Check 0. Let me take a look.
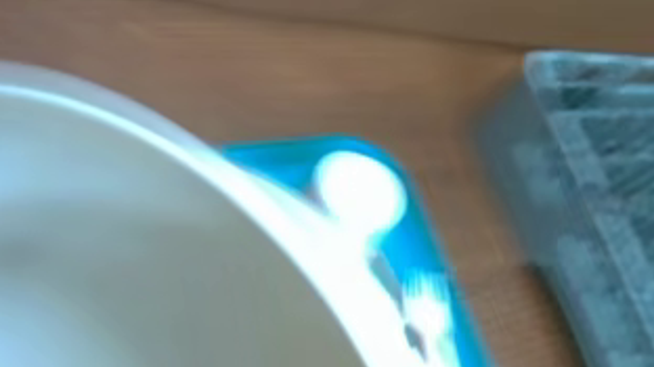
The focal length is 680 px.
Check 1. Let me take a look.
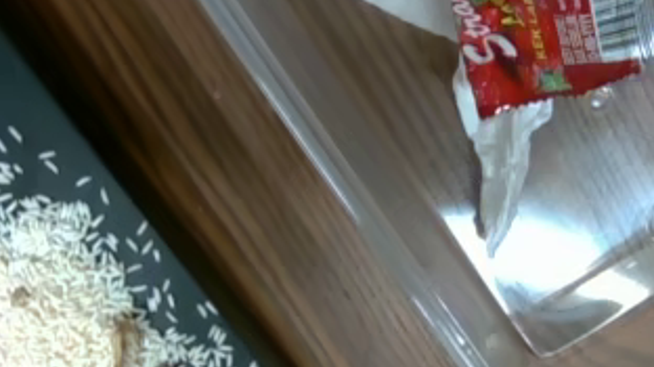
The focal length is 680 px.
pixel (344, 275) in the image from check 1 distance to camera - 0.29 m
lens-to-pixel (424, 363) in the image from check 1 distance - 0.29 m
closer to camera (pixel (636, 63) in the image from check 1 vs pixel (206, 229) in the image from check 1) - pixel (636, 63) in the image from check 1
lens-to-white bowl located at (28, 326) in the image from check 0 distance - 0.13 m
